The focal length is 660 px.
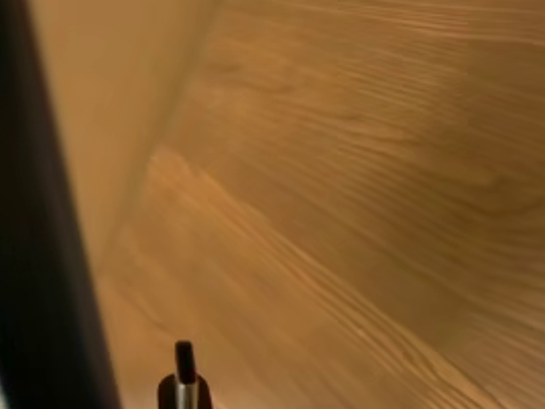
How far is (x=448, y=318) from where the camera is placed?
1.495 feet

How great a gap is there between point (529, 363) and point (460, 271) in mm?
79

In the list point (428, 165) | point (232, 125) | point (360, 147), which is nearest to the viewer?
point (428, 165)

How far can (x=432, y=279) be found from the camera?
475 mm

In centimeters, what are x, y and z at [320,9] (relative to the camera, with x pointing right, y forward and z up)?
(4.4, 67.1, 18.9)

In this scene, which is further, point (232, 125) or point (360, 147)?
point (232, 125)

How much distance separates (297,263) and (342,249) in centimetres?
5.2

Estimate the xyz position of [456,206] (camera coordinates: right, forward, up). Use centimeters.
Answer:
(12.8, 48.1, -0.2)

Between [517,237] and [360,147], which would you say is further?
[360,147]

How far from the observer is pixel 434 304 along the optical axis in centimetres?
46.7

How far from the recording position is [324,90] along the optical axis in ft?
2.065

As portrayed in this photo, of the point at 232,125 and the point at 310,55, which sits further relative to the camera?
the point at 232,125

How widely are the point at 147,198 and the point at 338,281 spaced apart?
0.366 m

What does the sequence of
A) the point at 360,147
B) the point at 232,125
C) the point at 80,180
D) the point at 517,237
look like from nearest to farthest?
the point at 517,237
the point at 360,147
the point at 232,125
the point at 80,180

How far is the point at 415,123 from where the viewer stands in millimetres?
533

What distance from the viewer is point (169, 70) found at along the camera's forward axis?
84.7 cm

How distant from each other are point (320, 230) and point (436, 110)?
0.445 ft

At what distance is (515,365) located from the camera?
1.348ft

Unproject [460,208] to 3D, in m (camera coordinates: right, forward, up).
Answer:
(0.129, 0.477, -0.004)

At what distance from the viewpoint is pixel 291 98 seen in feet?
2.167

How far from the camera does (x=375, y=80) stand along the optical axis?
1.906 feet

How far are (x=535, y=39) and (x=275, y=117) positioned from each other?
265 mm

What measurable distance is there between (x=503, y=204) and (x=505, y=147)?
0.133 ft
